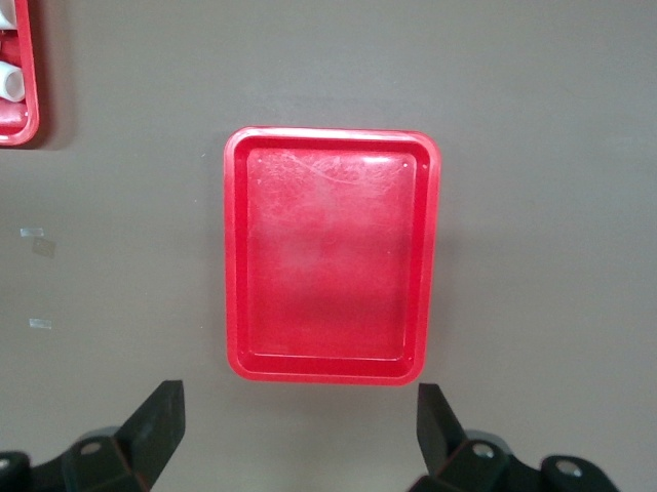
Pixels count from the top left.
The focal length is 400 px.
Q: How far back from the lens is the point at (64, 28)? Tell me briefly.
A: Somewhere near 0.486 metres.
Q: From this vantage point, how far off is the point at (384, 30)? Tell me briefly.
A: 0.479 metres from the camera.
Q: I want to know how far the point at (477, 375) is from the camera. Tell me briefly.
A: Estimated at 0.558 metres.
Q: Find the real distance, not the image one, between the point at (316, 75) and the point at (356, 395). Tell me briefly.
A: 0.436 metres
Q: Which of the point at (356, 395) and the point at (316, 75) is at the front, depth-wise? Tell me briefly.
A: Going with the point at (316, 75).
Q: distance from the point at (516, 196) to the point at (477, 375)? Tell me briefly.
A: Close to 0.254 metres.
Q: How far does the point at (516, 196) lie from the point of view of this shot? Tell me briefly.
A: Somewhere near 0.512 metres.
